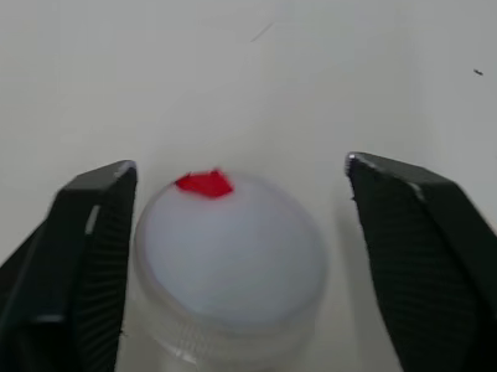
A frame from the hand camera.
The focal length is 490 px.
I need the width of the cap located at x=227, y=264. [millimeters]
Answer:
36 millimeters
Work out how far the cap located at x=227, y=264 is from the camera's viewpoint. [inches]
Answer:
Its depth is about 3.4 inches.
